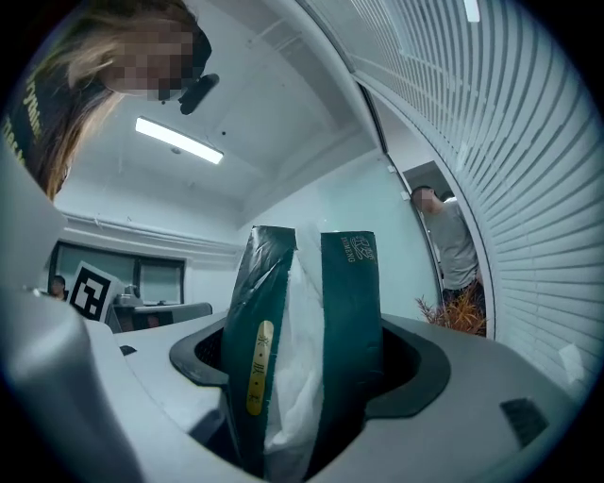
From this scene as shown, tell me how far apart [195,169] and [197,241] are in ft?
4.448

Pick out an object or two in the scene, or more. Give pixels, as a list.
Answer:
- green packet (349, 311)

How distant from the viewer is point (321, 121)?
5.965 ft

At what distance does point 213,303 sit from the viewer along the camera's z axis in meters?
2.386

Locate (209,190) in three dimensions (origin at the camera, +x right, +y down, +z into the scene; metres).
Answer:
(-2.056, -1.181, 2.651)

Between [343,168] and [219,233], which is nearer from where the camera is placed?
[343,168]

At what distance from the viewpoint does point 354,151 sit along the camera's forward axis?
5.596ft

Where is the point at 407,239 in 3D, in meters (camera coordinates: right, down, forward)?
(0.905, -0.048, 1.096)

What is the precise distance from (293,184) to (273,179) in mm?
617

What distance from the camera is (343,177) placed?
5.314ft

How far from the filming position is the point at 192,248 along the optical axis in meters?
2.188

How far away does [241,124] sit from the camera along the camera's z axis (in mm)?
1680

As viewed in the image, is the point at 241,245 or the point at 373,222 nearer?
the point at 373,222

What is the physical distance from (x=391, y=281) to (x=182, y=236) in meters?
2.837

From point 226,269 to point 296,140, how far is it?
2.865 meters

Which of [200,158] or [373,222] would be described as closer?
[373,222]

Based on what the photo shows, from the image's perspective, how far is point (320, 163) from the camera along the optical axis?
2074 mm

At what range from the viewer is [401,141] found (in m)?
1.328
